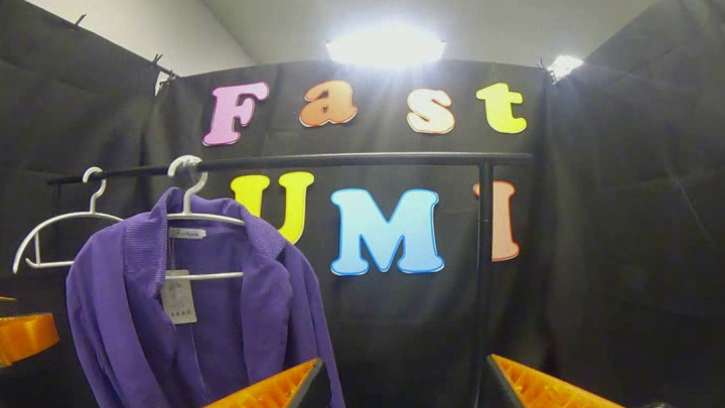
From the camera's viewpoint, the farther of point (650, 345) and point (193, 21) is point (193, 21).
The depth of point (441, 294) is 38.0 inches.
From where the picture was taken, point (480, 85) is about 47.6 inches away.
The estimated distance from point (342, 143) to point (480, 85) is 25.5 inches.
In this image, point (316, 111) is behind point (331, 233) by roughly 7.5 inches.
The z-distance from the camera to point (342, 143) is 46.3 inches.
